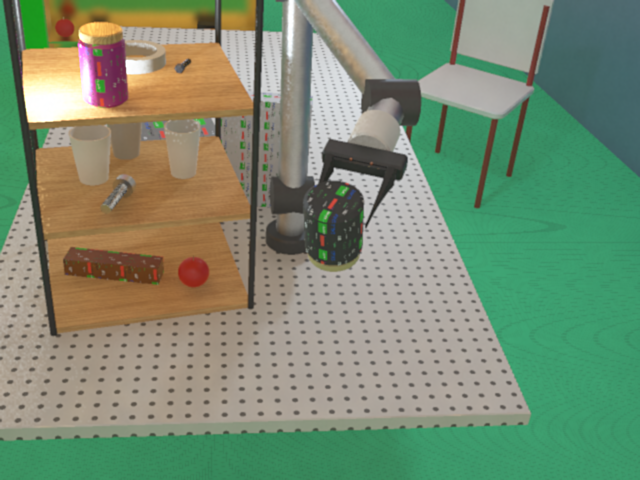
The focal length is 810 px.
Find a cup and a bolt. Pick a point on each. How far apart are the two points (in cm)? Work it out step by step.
Cup: pixel (182, 147), depth ~ 147.7 cm
Bolt: pixel (119, 191), depth ~ 141.3 cm
Gap across the image ~ 13.1 cm
Depth gap = 147.7 - 141.3 = 6.4 cm
Straight-line distance = sqrt(gap across the image**2 + depth gap**2) = sqrt(13.1**2 + 6.4**2) = 14.6 cm
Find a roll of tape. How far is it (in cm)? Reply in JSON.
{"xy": [147, 50], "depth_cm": 147.9}
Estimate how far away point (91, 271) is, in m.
1.565
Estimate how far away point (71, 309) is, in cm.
148.9
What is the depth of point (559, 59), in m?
4.626
